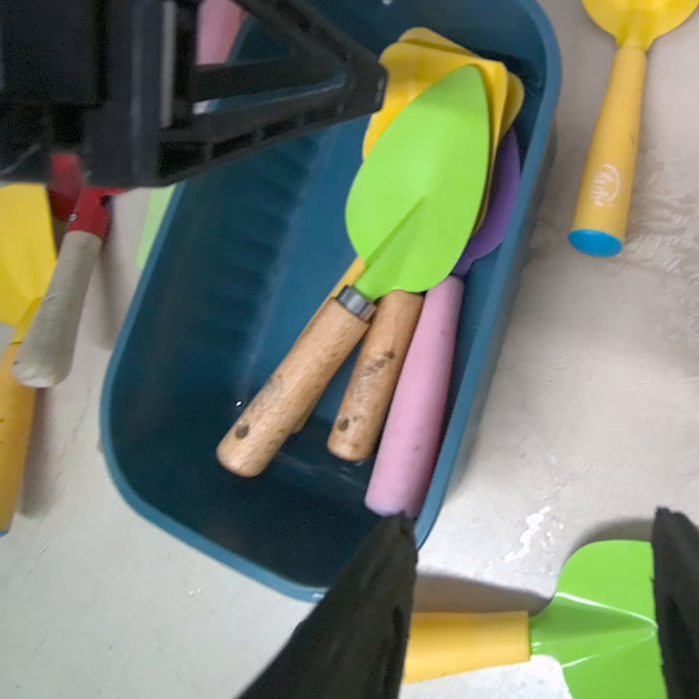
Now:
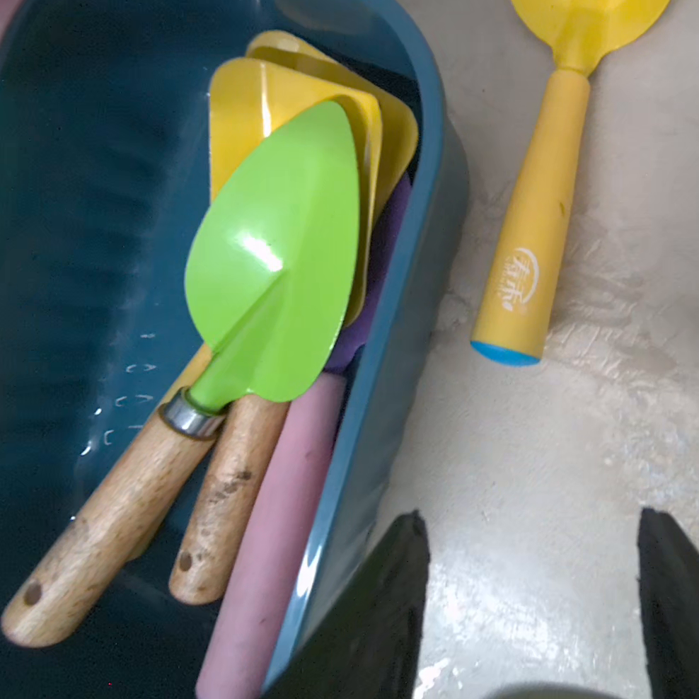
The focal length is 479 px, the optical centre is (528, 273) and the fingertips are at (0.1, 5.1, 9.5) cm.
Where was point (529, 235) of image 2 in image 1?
[611, 156]
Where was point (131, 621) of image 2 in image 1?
[287, 487]
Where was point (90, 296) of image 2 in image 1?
[264, 235]
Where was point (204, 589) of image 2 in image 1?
[357, 446]
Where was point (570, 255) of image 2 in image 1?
[636, 184]
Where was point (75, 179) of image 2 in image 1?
[266, 144]
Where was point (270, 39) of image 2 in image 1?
[415, 33]
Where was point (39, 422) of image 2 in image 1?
[223, 328]
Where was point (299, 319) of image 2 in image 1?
[435, 232]
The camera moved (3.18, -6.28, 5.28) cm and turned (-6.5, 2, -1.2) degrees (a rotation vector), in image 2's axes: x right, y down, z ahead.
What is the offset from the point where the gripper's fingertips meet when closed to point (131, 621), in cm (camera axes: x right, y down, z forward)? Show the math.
Same point in image 1: (287, 487)
Lens distortion: small
With the camera's turn undone = (287, 487) rotated by (6.5, -2, 1.2) degrees = (273, 423)
Parallax in y = 423 - 621 = -198 px
Pixels from centre = 423 - 273 = 150 px
Depth = (focal length × move down - pixels from centre × move ahead) / parallax = (479 × (-6.28) - 150 × 5.28) / (-198) = (-3008.12 - 792) / (-198) = -3800.12 / (-198) = 19.2 cm
Right of the camera ≈ -16.0 cm
Down from the camera ≈ 13.1 cm
From the fingertips = (right, down, depth) - fingertips = (-16.0, 13.1, 19.2) - (0.1, 5.1, 9.5) = (-16.1, 8.0, 9.7) cm
Between the fingers? no
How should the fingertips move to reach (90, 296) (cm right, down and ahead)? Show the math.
Same point in image 1: (264, 235)
Lens distortion: small
With the camera's turn undone = (264, 235) rotated by (6.5, -2, 1.2) degrees = (239, 172)
Parallax in x = 239 - 90 = 149 px
Pixels from centre = 239 - 528 = -289 px
Depth = (focal length × move right - pixels from centre × move ahead) / parallax = (479 × 3.18 - (-289) × 5.28) / 149 = (1523.22 - (-1525.92)) / 149 = 3049.14 / 149 = 20.5 cm
Right of the camera = (x - centre x) × depth / focal length = (90 - 528) × 20.5 / 479 = -18.7 cm
Down from the camera = (y - centre y) × depth / focal length = (296 - 273) × 20.5 / 479 = 1.0 cm
From the fingertips = (right, down, depth) - fingertips = (-18.7, 1.0, 20.5) - (0.1, 5.1, 9.5) = (-18.8, -4.1, 11.0) cm
Between the fingers? no
